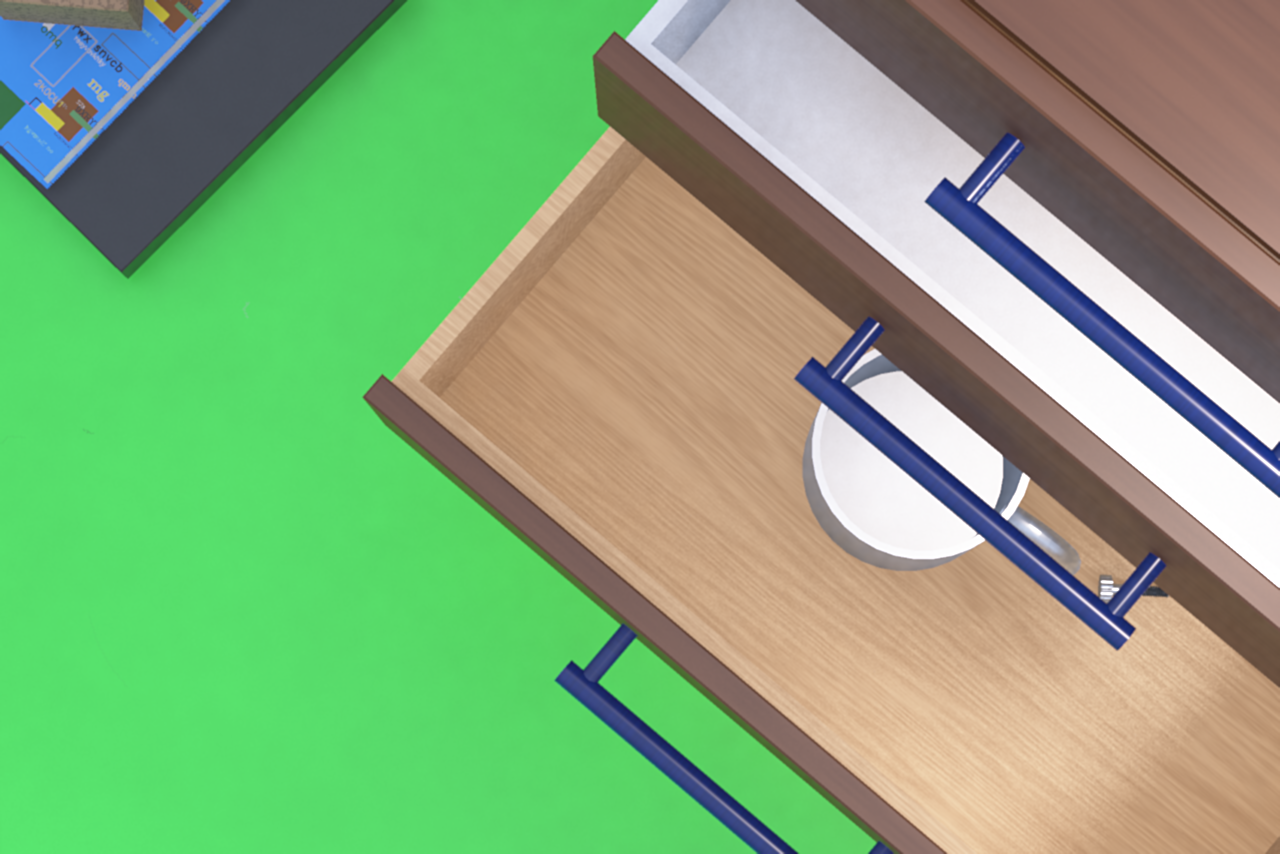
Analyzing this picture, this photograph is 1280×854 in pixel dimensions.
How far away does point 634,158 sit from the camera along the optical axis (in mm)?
1559

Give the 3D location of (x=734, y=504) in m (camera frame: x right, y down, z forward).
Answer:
(0.040, 0.032, 1.577)

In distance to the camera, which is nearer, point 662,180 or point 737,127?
point 737,127

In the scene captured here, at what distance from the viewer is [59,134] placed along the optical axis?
1.697 metres

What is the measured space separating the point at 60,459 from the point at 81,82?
0.570 ft

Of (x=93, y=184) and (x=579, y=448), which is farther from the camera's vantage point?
(x=93, y=184)

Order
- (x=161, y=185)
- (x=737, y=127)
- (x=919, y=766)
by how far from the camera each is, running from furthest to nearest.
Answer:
(x=161, y=185)
(x=919, y=766)
(x=737, y=127)

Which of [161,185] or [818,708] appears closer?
[818,708]

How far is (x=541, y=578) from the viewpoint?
1.724 m

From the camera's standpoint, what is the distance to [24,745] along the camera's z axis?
1.718 metres

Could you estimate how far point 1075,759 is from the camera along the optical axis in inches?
61.71

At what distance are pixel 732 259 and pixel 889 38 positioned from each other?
0.339 meters

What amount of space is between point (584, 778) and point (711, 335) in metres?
0.245

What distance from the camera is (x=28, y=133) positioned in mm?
1697

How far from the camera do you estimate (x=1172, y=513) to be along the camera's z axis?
1.312m

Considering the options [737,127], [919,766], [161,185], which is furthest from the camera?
[161,185]

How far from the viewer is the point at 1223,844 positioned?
1.564 metres

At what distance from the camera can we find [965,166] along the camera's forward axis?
145.0 cm

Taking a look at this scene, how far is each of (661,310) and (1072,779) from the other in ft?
0.855

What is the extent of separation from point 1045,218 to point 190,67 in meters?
0.461

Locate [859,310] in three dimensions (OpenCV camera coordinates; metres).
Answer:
(0.081, -0.043, 1.386)

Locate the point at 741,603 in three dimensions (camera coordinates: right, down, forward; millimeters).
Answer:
(42, 74, 1574)

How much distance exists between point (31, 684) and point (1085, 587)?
0.566m
